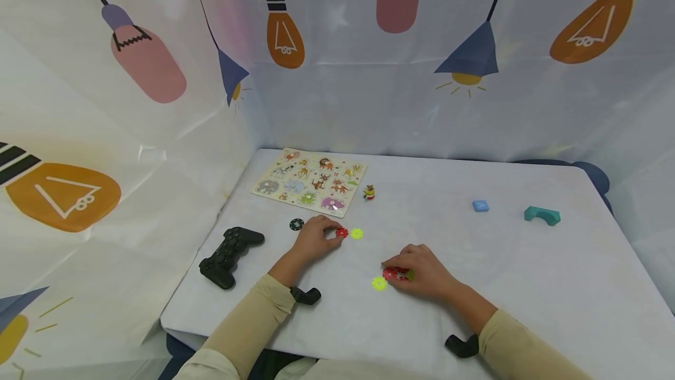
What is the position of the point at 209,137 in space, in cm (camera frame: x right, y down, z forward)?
(-28.6, -13.4, 53.8)

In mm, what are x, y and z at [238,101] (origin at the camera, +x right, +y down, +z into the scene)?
(-263, -263, 638)

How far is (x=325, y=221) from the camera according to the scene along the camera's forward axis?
22.70 inches

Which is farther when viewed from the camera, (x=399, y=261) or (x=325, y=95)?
(x=325, y=95)

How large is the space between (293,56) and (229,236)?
0.498 m

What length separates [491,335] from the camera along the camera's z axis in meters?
0.384

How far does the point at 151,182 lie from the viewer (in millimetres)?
445

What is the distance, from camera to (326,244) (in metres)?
0.555

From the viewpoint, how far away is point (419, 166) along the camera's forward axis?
0.746m

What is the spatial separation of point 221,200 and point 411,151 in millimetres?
586

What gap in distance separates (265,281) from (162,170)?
30.5 centimetres

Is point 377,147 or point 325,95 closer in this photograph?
point 325,95

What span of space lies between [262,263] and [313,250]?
0.150m

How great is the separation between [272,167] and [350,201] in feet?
0.957

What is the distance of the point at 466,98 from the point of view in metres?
0.592

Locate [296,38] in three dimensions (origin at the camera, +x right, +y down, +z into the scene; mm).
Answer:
(-90, -376, 534)

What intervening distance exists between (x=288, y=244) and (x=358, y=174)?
0.302 m

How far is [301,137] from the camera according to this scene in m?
0.783

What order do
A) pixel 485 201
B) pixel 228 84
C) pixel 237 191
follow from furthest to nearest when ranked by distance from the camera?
pixel 237 191, pixel 485 201, pixel 228 84

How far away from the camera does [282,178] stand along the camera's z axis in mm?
742

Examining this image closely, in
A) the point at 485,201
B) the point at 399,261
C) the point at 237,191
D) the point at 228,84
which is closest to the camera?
the point at 399,261

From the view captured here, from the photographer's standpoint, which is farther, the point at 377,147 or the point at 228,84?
the point at 377,147

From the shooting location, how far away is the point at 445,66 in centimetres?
54.2
